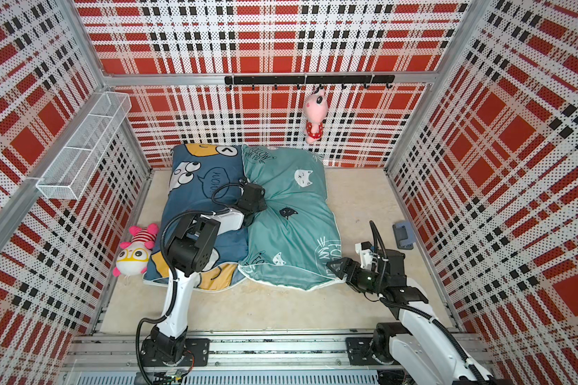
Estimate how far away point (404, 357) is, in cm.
59.2
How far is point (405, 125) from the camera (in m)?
1.087
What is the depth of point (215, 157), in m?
1.098
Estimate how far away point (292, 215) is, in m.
0.953
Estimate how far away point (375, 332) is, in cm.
68.2
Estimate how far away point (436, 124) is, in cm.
95.3
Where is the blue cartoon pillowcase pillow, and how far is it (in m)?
(203, 177), 0.997 m
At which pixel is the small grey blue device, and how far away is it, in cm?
(404, 236), 96.8 cm
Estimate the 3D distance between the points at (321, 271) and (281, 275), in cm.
14.3
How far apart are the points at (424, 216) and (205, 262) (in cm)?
90.0
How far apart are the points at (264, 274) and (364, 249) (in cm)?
34.5
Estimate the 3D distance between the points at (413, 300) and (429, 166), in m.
0.617
